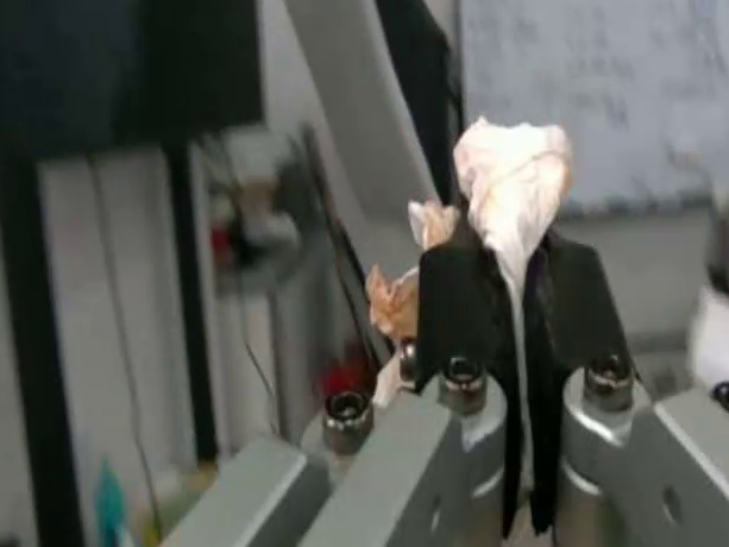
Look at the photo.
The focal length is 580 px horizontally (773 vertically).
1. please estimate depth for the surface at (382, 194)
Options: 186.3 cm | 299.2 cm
186.3 cm
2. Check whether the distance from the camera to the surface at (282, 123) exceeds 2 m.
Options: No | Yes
Yes
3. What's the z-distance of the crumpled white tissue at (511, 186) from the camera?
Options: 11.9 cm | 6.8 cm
11.9 cm
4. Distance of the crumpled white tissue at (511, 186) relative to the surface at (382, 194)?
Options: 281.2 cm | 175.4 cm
175.4 cm
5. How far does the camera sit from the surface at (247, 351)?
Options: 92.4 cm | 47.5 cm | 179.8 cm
179.8 cm
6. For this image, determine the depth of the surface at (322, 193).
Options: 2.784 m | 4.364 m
2.784 m
